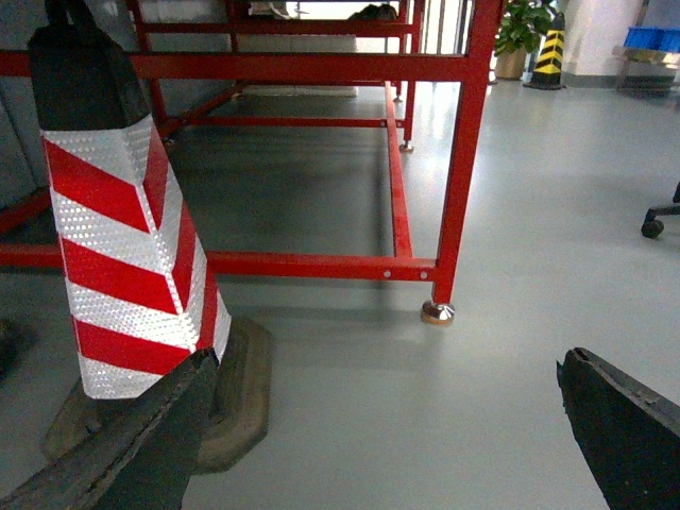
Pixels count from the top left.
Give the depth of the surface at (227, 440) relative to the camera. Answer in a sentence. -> It's about 702 mm away.
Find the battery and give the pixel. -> I can't tell, because I don't see any battery.
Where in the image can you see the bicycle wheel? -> There isn't a bicycle wheel in this view.
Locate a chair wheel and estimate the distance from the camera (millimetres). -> (650, 226), 1379 mm
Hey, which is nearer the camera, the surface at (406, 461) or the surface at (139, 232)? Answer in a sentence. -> I'd say the surface at (139, 232).
